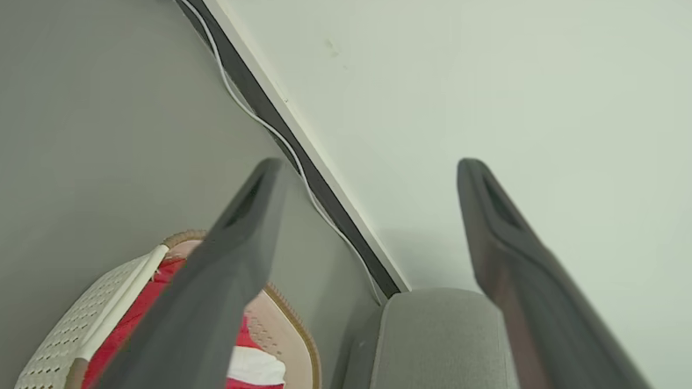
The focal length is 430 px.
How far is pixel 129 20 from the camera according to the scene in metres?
0.523

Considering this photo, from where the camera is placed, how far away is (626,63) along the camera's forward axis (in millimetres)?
524

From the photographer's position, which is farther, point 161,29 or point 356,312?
point 356,312

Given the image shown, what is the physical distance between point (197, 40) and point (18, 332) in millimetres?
425

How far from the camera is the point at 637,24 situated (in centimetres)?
48.8

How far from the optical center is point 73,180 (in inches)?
17.21

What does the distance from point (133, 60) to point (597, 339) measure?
57.6 centimetres

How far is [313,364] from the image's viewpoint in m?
0.514

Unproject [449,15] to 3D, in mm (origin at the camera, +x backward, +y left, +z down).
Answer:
(-538, -135, -233)

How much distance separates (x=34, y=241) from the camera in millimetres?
398

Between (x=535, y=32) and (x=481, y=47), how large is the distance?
68mm

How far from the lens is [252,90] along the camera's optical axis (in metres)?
0.676

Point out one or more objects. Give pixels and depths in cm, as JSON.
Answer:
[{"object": "basket", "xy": [58, 381], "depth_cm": 29.7}]

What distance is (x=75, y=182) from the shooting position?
0.438 m

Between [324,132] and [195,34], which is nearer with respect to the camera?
[195,34]

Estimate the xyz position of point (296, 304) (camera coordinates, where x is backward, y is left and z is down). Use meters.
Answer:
(-0.697, 0.076, 0.170)

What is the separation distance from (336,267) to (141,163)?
415 mm

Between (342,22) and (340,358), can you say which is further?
(340,358)
